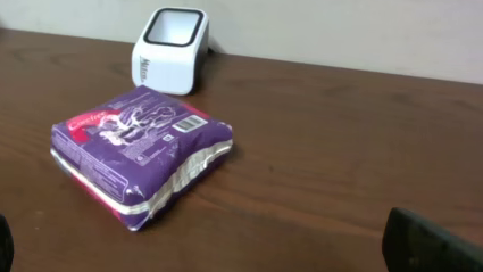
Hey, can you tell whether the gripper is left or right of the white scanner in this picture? Right.
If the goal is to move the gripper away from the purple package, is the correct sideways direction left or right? Right.
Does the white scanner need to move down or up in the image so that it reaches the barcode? Down.
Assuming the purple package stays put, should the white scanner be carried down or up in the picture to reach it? Down.
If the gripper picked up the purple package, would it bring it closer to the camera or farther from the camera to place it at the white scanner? Farther.
